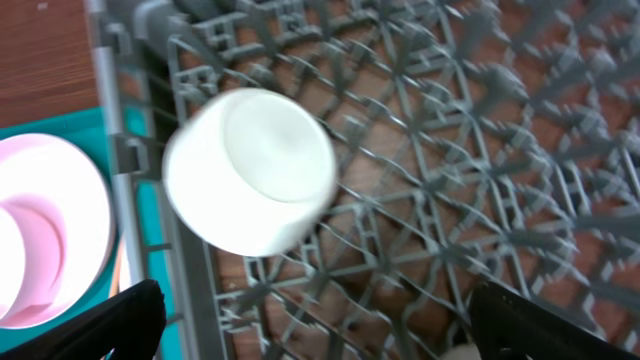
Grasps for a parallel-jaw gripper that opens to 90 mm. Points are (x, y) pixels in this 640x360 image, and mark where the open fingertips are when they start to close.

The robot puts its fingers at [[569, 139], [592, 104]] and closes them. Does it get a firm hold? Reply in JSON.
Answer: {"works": true}

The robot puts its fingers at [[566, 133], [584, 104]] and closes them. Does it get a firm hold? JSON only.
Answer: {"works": true}

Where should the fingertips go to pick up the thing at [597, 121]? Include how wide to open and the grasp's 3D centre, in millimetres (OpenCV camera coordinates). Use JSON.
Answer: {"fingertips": [[568, 136], [590, 105]], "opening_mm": 31, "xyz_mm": [214, -47, 262]}

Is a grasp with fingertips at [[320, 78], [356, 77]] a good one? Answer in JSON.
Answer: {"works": true}

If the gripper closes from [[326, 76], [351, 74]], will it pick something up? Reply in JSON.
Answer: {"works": true}

